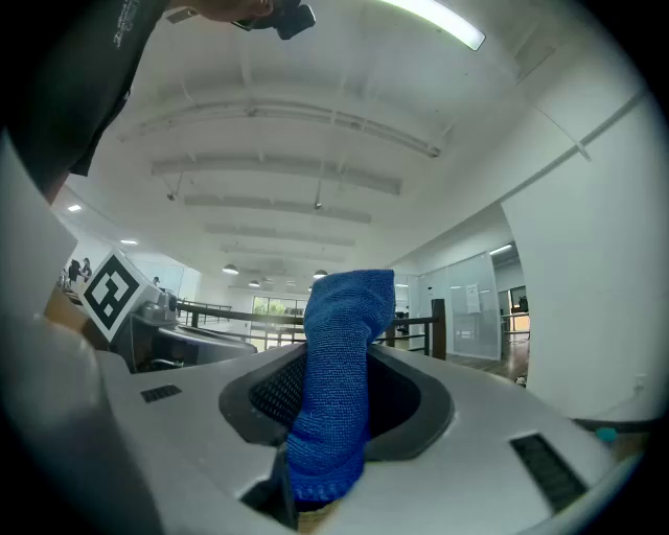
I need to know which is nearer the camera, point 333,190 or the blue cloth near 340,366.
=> blue cloth near 340,366
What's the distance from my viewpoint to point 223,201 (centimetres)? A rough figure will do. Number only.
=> 336
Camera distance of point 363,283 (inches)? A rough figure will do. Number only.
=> 5
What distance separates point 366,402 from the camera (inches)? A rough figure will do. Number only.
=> 3
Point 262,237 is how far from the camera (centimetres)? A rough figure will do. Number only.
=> 475
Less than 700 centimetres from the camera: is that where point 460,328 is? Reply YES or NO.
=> YES
